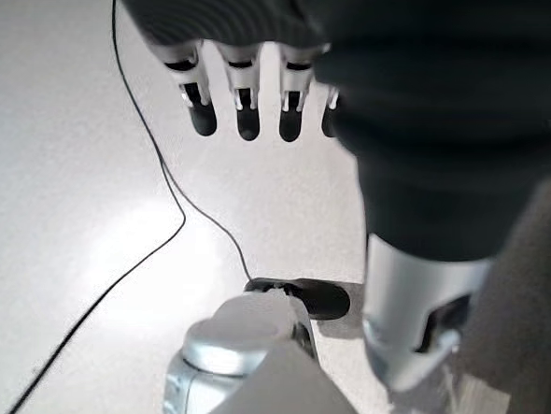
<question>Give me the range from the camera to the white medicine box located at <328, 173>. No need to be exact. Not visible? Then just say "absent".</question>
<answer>absent</answer>
<question>Find the glossy floor. Give the pixel, then the depth in m. Not visible? Then just say "absent".</question>
<answer><67, 201>, 0.65 metres</answer>
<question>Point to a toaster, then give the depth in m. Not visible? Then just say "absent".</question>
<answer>absent</answer>
